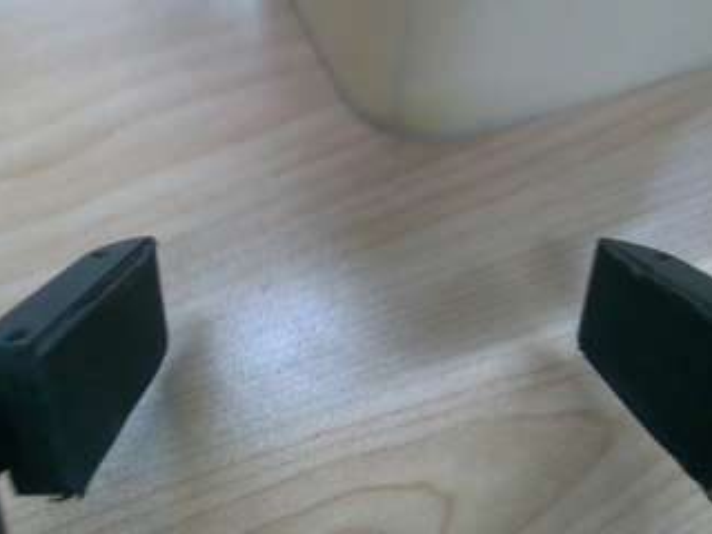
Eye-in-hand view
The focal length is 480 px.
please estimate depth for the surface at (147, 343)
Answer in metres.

Looks like 0.084 metres.

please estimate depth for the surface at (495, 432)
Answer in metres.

Looks like 0.099 metres.

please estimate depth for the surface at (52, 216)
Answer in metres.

Looks like 0.119 metres.

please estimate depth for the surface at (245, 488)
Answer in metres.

Looks like 0.093 metres.

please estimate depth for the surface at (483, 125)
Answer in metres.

Looks like 0.131 metres.

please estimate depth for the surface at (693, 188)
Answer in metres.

Looks like 0.125 metres.

